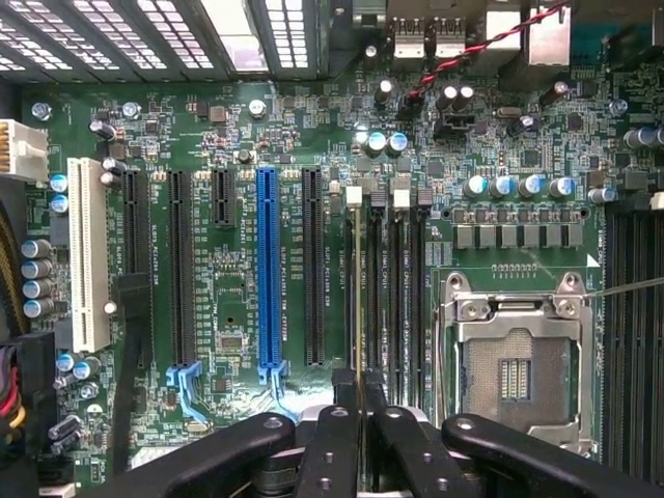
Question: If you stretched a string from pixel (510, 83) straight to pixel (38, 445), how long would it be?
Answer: 26.6 centimeters

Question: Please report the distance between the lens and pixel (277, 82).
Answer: 19.1 centimeters

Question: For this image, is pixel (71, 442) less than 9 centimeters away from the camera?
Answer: No

